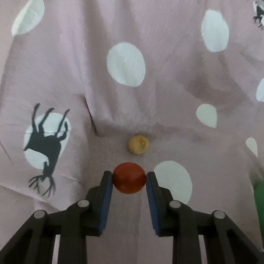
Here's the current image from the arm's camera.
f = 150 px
Can you tell how far the red tomato seen at (129, 178) is from the camera? A rough figure will do. -> Approx. 11 cm
In this picture, how far from the camera is the small yellow fruit seen at (138, 144)? A rough figure will do. -> Approx. 19 cm
From the red tomato seen at (129, 178), how far is the small yellow fruit seen at (138, 144)? A rough figure will do. -> Approx. 8 cm
